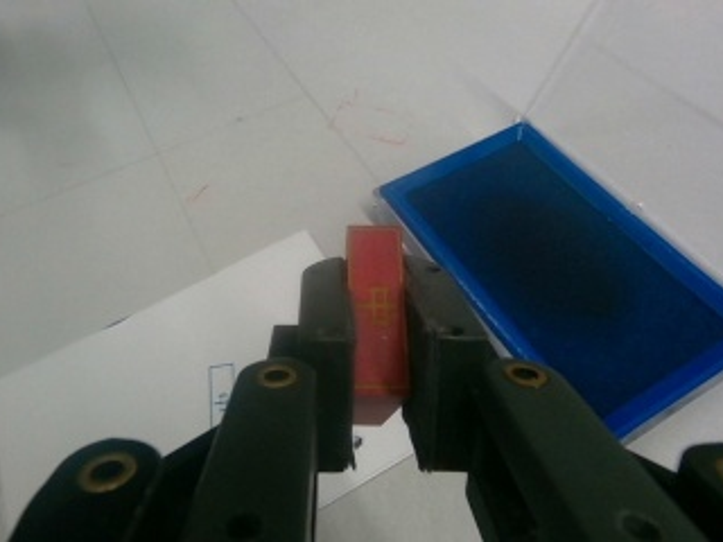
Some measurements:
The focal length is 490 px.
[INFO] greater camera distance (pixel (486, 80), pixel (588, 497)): pixel (486, 80)
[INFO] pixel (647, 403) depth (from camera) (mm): 170
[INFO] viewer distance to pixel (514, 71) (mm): 290
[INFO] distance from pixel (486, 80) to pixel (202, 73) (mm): 170
